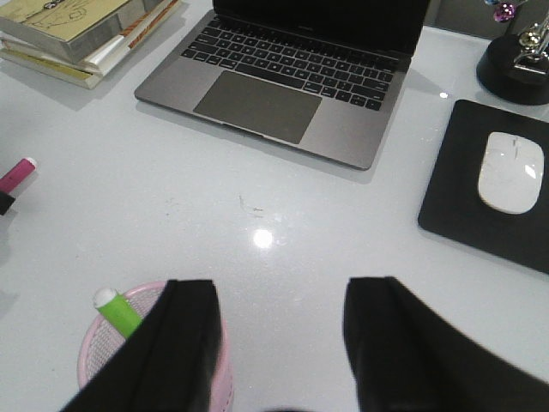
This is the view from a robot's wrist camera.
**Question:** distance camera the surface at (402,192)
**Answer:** I'd say 0.448 meters.

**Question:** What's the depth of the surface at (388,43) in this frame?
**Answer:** The depth is 0.564 meters.

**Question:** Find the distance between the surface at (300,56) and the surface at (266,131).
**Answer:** It's about 0.146 meters.

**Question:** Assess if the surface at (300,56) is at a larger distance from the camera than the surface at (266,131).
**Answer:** Yes.

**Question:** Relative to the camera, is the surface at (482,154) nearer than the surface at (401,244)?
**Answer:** No.

